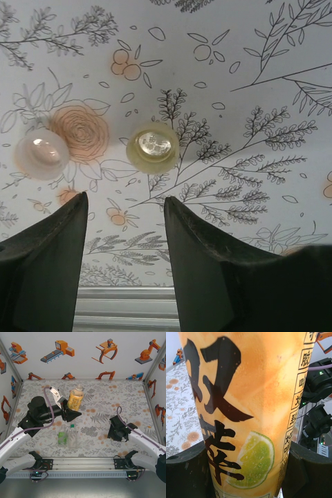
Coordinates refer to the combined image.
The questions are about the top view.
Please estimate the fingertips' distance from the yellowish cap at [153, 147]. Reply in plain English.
3.5 centimeters in a straight line.

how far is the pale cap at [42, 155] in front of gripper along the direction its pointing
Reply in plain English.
4.1 centimeters along the approach axis.

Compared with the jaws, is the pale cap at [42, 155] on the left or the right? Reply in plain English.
For the pale cap at [42, 155], it's left.

